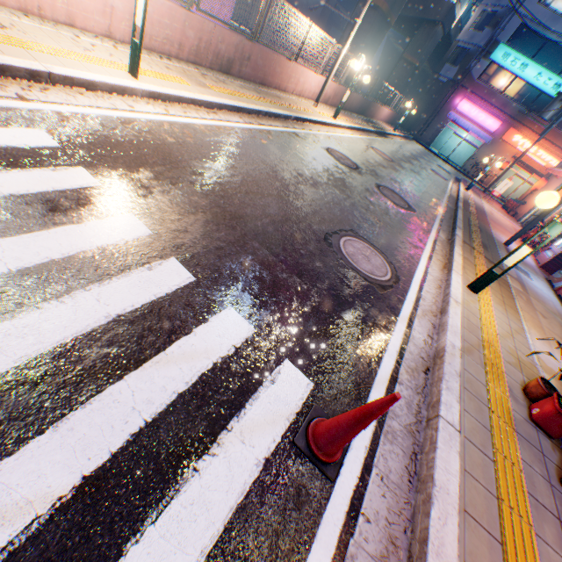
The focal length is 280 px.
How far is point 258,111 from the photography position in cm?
760

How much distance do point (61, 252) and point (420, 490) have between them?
3421 millimetres

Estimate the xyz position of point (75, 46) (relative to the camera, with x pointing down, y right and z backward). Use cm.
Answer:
(-396, -346, -474)

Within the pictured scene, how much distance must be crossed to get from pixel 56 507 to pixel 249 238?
289cm

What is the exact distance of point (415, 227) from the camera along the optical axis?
24.8 feet

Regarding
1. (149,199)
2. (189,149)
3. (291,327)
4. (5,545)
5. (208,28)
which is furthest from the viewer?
(208,28)

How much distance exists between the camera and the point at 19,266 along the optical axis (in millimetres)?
2037

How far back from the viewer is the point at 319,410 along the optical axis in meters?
2.34

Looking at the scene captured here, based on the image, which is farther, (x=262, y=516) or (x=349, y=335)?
(x=349, y=335)

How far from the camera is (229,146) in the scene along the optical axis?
543 centimetres

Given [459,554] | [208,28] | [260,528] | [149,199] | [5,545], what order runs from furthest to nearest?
[208,28]
[149,199]
[459,554]
[260,528]
[5,545]

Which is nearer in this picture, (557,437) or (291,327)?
(291,327)

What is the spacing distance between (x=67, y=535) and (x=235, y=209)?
11.3 ft

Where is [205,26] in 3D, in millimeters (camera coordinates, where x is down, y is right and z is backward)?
(-6297, -1882, -6961)

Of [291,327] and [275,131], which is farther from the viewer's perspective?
[275,131]

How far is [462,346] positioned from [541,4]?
38053 millimetres

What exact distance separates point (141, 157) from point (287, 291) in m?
2.66

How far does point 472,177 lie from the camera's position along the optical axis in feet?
102

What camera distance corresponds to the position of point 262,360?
2.45 metres

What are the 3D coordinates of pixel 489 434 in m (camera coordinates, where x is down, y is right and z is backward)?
(1.55, 2.11, -2.84)

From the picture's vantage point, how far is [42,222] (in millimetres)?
2373

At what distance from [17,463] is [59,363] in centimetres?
54

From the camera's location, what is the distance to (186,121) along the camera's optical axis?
17.3 ft
